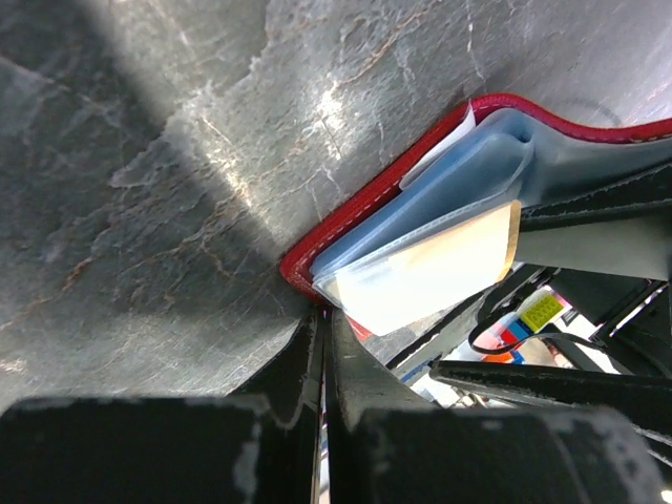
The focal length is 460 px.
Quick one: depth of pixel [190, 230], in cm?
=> around 8.3 cm
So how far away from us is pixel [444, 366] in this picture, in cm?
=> around 14.3 cm
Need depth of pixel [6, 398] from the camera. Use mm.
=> around 83 mm
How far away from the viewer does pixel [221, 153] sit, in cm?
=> around 7.4 cm
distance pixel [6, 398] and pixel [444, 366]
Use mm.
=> around 113 mm
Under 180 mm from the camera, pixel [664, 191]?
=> yes
